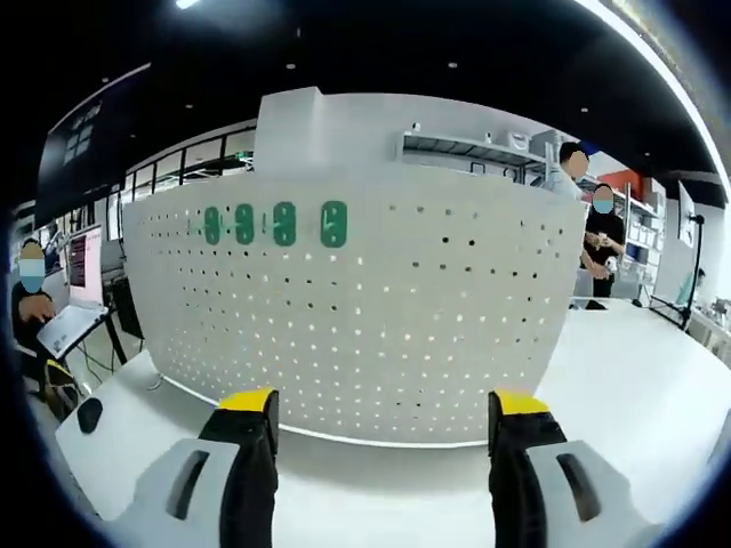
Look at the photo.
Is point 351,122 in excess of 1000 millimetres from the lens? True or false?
True

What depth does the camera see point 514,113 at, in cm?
About 211.2 centimetres

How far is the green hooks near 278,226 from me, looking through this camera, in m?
About 0.222 metres

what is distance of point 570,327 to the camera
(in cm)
About 68.4 centimetres

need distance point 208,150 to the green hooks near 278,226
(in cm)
About 446.8 centimetres

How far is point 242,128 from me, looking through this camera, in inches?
About 109.6 inches

